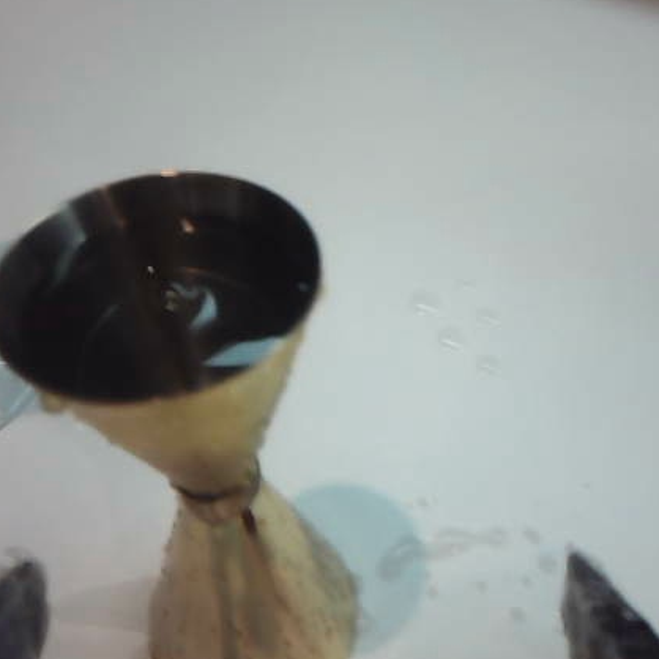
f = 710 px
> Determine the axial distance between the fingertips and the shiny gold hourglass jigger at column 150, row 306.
2.7 centimetres
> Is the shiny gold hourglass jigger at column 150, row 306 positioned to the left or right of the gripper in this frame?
left
